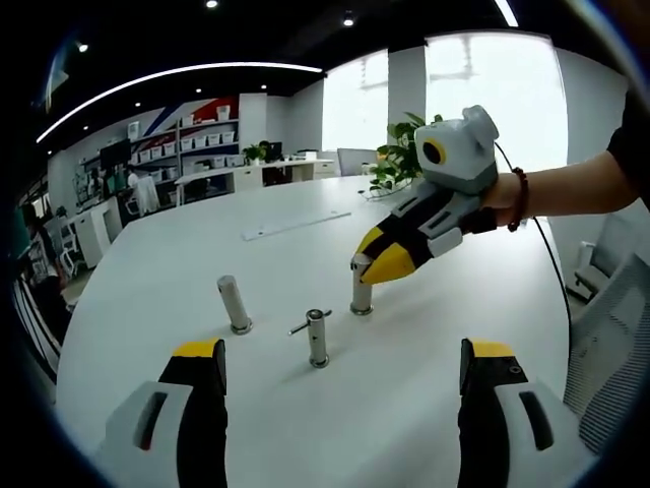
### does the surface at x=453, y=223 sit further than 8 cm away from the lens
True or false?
True.

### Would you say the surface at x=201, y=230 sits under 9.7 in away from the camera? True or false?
False.

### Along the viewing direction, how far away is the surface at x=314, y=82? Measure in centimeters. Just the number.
392.5

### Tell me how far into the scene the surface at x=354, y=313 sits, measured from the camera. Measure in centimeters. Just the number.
24.3

